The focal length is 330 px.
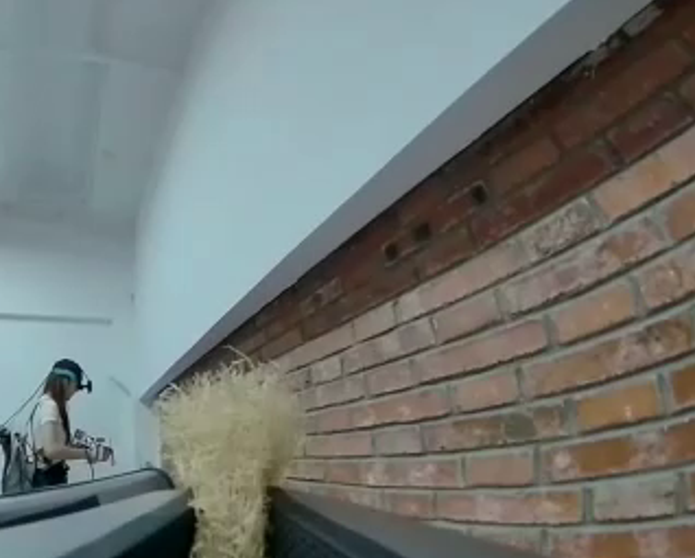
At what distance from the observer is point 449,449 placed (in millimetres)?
528

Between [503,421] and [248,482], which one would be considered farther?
[503,421]

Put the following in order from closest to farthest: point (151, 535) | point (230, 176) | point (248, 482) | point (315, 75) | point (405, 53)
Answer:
point (151, 535), point (248, 482), point (405, 53), point (315, 75), point (230, 176)

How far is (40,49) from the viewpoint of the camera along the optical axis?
126.9 cm

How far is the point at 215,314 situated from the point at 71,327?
81.93 inches

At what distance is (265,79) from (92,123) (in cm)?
192.4

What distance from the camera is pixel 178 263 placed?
1.390m

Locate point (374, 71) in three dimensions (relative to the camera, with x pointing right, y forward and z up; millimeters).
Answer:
(65, 564, 360)

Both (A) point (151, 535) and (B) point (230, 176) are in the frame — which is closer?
(A) point (151, 535)

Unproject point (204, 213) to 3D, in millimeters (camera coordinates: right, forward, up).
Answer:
(-519, 1158, 260)

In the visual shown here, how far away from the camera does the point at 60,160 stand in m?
1.946

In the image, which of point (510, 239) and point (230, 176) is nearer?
point (510, 239)

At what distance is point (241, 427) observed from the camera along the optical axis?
87 millimetres

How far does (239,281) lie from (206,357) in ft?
2.193

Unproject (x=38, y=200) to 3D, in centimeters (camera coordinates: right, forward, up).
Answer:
(-267.5, 211.5, 84.6)

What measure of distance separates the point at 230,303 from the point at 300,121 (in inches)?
20.31

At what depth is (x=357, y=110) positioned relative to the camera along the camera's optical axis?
592mm

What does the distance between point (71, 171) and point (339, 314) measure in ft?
9.030

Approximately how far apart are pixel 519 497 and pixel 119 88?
258.1cm

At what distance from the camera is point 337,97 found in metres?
0.637

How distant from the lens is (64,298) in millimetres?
2068

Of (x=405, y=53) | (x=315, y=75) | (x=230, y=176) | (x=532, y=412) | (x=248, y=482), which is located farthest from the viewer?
(x=230, y=176)

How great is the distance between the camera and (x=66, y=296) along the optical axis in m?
2.087
